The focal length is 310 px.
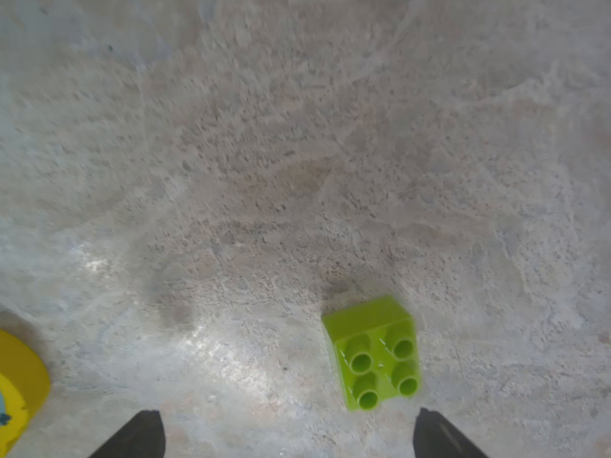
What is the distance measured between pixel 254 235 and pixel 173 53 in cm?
5.9

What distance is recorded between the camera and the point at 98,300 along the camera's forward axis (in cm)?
10.7

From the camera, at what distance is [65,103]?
91mm

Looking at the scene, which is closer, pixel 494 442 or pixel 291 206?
pixel 291 206

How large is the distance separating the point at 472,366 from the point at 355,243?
0.085 metres

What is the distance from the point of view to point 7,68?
86 millimetres

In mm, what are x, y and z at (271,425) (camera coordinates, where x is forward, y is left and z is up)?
(133, 16, -83)

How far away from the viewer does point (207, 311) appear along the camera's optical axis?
0.379 ft

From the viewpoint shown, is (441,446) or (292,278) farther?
(292,278)

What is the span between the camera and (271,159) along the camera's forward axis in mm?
107

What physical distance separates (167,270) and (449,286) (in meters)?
0.115

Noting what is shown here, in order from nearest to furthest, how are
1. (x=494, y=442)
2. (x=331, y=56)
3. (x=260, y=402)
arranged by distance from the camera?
(x=331, y=56) < (x=260, y=402) < (x=494, y=442)

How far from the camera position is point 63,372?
0.110 m

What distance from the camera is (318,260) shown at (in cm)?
12.0

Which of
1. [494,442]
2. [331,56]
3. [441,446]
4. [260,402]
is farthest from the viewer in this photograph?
[494,442]

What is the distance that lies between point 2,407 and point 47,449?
33mm

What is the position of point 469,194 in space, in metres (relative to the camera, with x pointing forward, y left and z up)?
(0.125, -0.064, 0.012)

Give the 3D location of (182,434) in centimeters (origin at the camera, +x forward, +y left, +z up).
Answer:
(12.5, 5.3, -8.3)

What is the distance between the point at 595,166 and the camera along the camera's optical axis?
13.3 centimetres

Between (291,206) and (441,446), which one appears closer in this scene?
(441,446)

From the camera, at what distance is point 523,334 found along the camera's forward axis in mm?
147

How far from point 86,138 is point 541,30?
0.509 ft
